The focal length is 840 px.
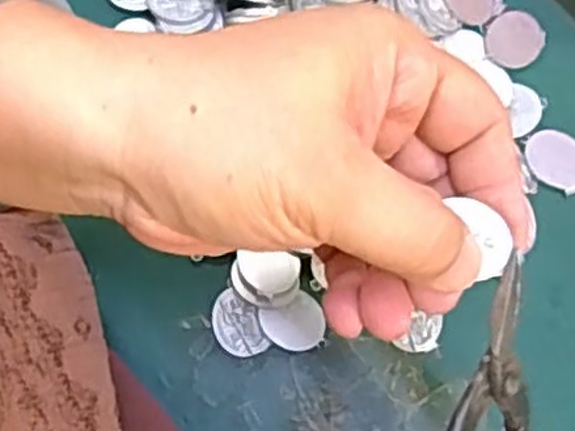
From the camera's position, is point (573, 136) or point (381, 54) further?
point (573, 136)

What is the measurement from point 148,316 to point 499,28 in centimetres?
17.3

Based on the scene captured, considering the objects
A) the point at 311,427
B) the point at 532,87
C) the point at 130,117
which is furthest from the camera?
the point at 532,87

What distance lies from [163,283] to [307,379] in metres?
0.063

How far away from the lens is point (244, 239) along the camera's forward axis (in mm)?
199

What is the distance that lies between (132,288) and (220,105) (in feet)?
0.441

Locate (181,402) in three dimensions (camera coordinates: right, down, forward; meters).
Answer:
(-0.038, 0.067, 0.297)

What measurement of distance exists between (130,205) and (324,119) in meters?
0.056

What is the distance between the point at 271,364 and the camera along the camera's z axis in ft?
0.986

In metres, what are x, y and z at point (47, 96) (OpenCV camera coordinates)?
(-0.057, -0.028, 0.200)

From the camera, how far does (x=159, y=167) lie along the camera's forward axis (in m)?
0.194

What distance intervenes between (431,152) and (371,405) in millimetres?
109

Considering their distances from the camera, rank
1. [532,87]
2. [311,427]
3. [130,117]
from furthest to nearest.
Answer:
1. [532,87]
2. [311,427]
3. [130,117]

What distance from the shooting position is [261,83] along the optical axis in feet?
0.638

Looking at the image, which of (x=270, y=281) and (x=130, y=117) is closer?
(x=130, y=117)

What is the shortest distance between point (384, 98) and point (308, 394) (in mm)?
129

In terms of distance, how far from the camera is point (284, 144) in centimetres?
18.9

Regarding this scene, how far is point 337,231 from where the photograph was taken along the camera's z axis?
19.5 centimetres

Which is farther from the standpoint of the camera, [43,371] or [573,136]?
[573,136]

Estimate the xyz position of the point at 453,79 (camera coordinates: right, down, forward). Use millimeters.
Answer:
(42, -35, 216)

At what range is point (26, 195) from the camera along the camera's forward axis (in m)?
0.230

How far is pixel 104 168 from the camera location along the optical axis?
0.205m

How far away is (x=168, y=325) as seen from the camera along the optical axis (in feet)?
0.997
